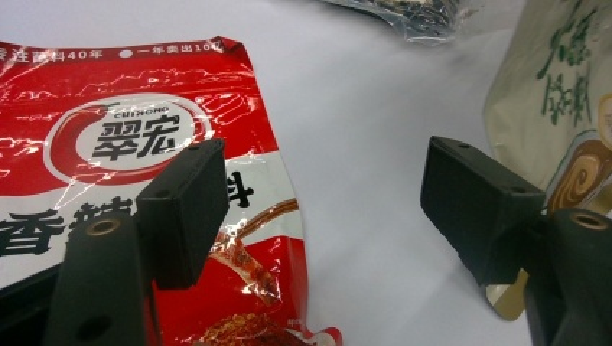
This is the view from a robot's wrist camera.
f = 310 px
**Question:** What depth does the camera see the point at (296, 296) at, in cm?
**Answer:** 13

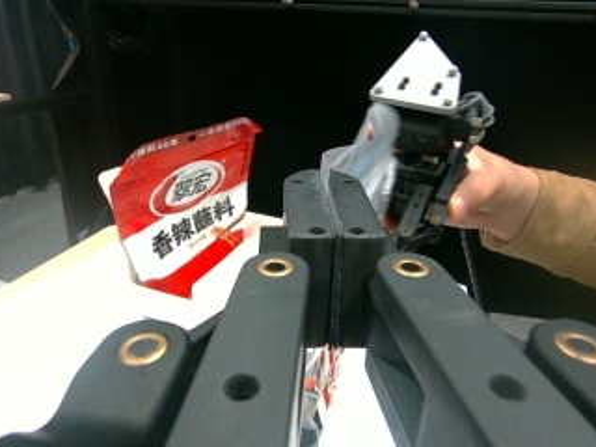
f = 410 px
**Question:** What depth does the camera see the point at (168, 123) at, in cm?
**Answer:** 123

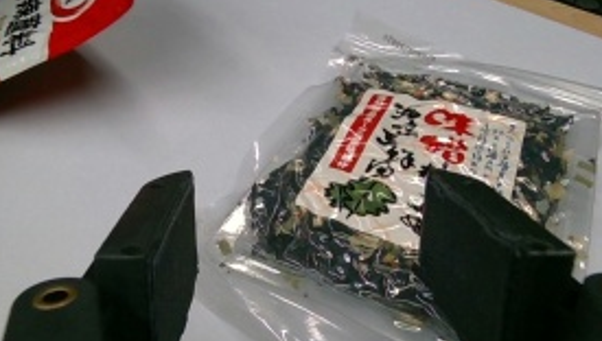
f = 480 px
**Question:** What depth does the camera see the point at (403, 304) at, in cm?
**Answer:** 21

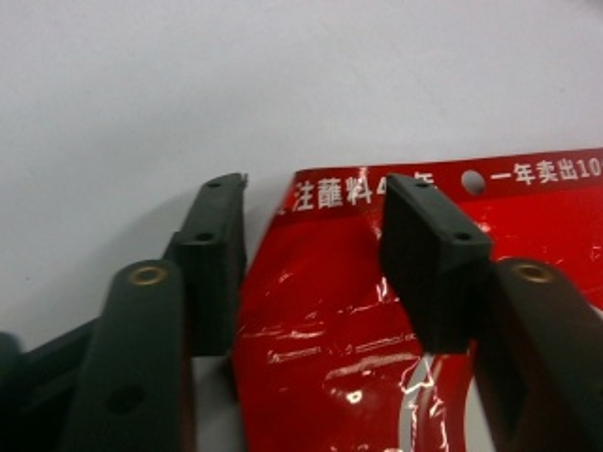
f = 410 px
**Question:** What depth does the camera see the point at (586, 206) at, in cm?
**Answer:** 12

